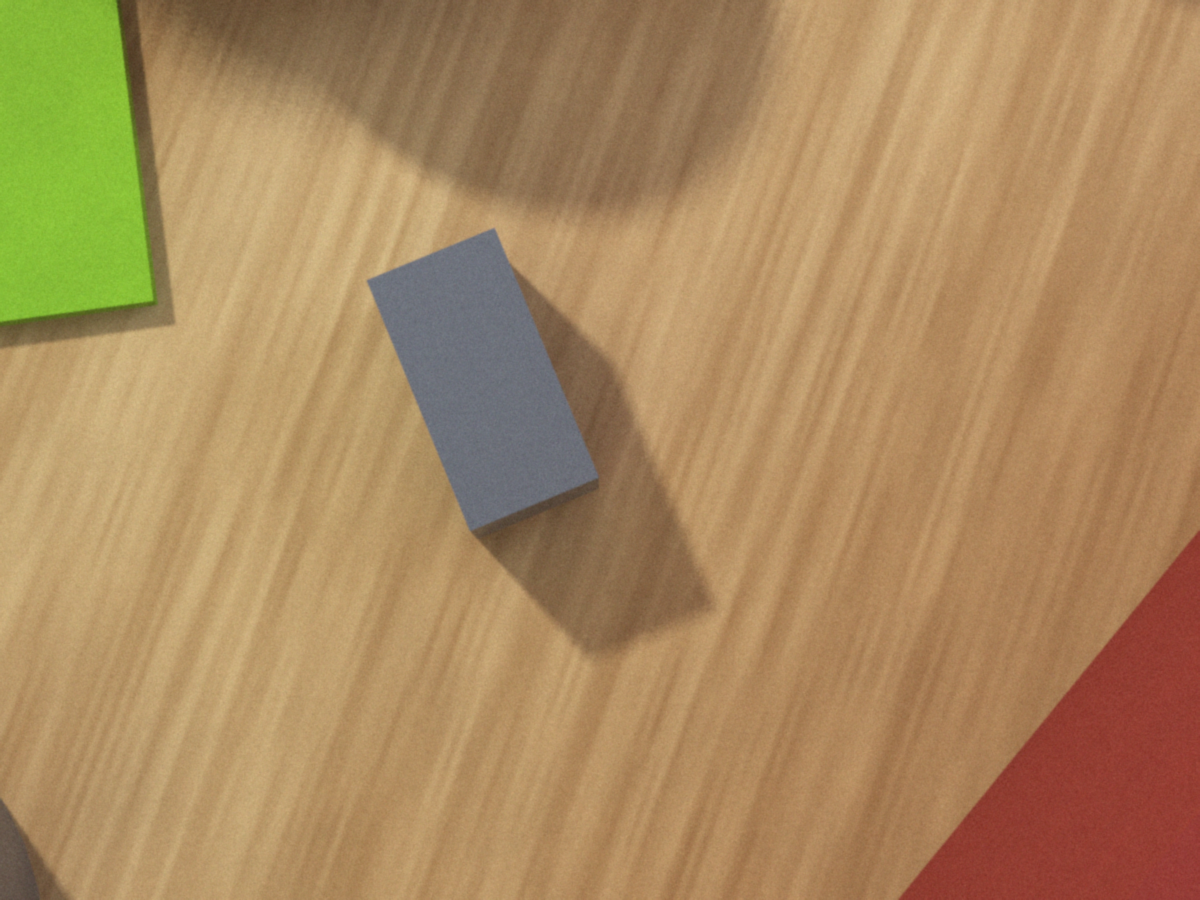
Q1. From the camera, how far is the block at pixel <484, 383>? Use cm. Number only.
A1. 36.0

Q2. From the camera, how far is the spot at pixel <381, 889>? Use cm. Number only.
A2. 37.7

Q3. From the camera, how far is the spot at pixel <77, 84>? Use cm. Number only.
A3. 38.4

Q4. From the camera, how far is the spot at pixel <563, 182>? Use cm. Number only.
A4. 38.7

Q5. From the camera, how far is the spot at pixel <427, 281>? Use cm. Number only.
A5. 36.2

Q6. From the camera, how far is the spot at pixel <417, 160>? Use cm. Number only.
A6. 38.7

